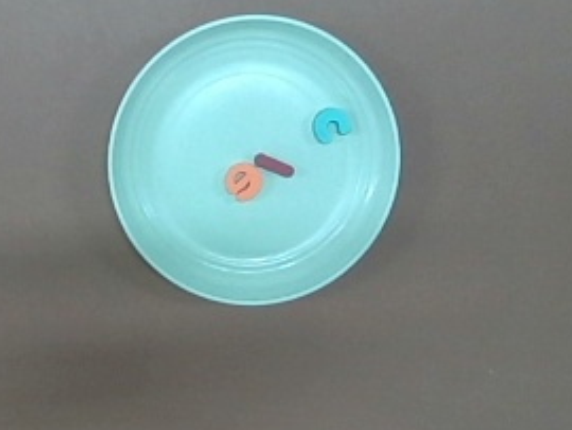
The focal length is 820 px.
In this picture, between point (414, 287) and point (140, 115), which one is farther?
point (414, 287)

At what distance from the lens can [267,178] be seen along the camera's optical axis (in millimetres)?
584

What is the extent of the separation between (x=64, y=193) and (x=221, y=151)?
11.5cm

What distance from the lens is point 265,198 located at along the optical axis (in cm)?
58.5

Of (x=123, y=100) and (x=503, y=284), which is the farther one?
(x=503, y=284)

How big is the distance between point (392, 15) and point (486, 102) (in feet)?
0.297

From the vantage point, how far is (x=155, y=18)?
0.555m

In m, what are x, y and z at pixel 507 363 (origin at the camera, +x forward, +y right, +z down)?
(0.642, 0.161, 0.110)

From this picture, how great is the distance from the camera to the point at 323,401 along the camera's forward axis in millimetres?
625

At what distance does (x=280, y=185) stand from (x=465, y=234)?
139 millimetres

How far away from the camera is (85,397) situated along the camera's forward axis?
1.955ft

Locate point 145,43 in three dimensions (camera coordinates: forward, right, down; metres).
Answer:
(0.557, -0.097, -0.118)

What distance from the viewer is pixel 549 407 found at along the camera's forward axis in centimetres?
65.4

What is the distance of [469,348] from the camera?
63.5cm

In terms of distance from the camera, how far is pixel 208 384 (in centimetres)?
60.9

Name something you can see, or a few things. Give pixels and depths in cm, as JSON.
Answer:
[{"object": "green plate", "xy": [187, 200], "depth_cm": 57.6}]

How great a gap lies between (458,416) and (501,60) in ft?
0.862

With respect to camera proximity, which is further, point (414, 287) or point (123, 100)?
point (414, 287)
